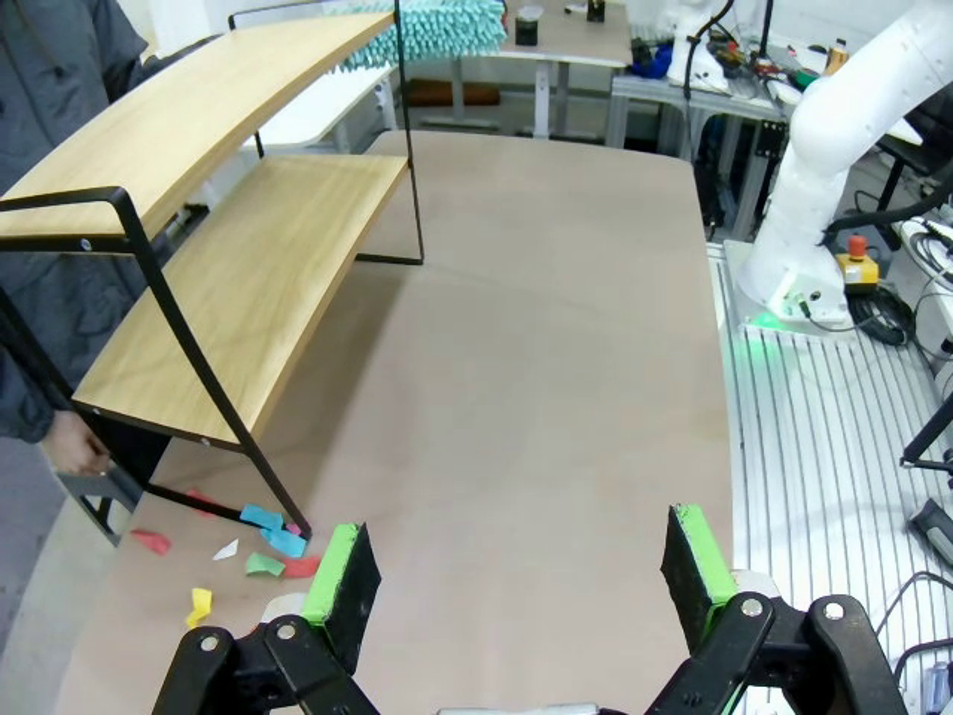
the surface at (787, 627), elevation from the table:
357 mm
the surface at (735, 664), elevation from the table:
368 mm
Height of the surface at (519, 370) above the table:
0 mm
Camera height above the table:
457 mm
